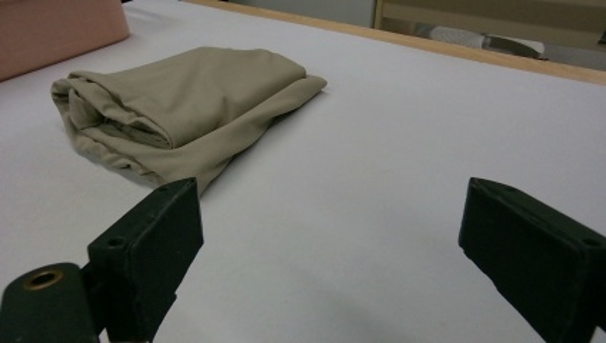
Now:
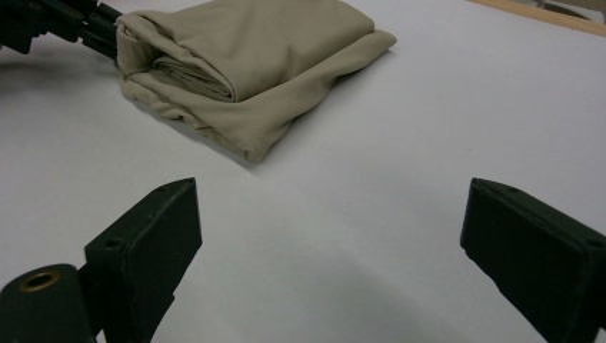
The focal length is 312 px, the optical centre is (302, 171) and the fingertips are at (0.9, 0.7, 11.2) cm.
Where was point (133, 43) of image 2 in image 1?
[83, 102]
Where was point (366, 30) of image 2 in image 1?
[298, 76]
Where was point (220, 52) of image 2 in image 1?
[162, 107]
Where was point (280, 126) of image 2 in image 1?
[216, 166]
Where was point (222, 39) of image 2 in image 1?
[165, 96]
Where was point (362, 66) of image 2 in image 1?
[294, 107]
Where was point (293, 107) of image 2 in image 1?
[227, 149]
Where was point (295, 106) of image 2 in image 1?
[228, 148]
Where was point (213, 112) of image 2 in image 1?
[154, 158]
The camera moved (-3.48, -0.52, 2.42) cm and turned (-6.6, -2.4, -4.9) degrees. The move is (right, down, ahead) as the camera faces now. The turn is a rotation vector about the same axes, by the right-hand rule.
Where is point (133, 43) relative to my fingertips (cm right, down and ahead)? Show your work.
Match in image 1: (83, 102)
Lens distortion: small
With the camera's turn undone = (83, 102) rotated by (6.6, 2.4, 4.9) degrees = (103, 47)
Disparity in x = 103 − 133 = -30 px
Pixels from centre = 103 − 302 = -199 px
Depth = (focal length × move right − pixels from centre × move ahead) / disparity = (312 × (-3.48) − (-199) × 2.42) / (-30) = (-1085.76 − (-481.58)) / (-30) = -604.18 / (-30) = 20.1 cm
Right of the camera = (x − centre x) × depth / focal length = (133 − 302) × 20.1 / 312 = -10.9 cm
Down from the camera = (y − centre y) × depth / focal length = (43 − 171) × 20.1 / 312 = -8.2 cm
From the fingertips = (right, down, depth) − fingertips = (-10.9, -8.2, 20.1) − (0.9, 0.7, 11.2) = (-11.8, -8.9, 8.9) cm
Between the fingers? no
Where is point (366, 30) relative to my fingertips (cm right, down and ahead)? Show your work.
Match in image 1: (298, 76)
Lens distortion: small
With the camera's turn undone = (298, 76) rotated by (6.6, 2.4, 4.9) degrees = (321, 36)
Disparity in x = 321 − 366 = -45 px
Pixels from centre = 321 − 302 = 19 px
Depth = (focal length × move right − pixels from centre × move ahead) / disparity = (312 × (-3.48) − 19 × 2.42) / (-45) = (-1085.76 − 45.98) / (-45) = -1131.74 / (-45) = 25.1 cm
Right of the camera = (x − centre x) × depth / focal length = (366 − 302) × 25.1 / 312 = 5.1 cm
Down from the camera = (y − centre y) × depth / focal length = (30 − 171) × 25.1 / 312 = -11.3 cm
From the fingertips = (right, down, depth) − fingertips = (5.1, -11.3, 25.1) − (0.9, 0.7, 11.2) = (4.2, -12.0, 13.9) cm
Between the fingers? no
